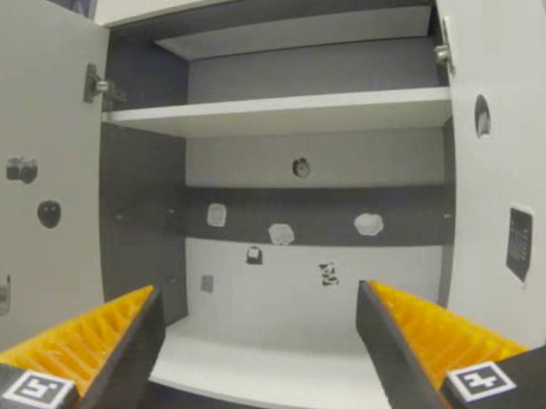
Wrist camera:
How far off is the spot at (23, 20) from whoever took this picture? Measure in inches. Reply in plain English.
The distance from the camera to the spot at (23, 20) is 12 inches.
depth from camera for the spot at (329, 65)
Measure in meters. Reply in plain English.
The distance between the lens and the spot at (329, 65) is 0.66 meters.
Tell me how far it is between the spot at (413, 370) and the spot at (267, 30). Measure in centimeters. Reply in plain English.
Measured in 3D, the distance from the spot at (413, 370) to the spot at (267, 30) is 57 centimeters.
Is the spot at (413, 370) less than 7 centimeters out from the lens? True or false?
False
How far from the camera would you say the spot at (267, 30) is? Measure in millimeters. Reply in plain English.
The spot at (267, 30) has a depth from the camera of 535 millimeters.
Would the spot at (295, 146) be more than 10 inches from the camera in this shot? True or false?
True
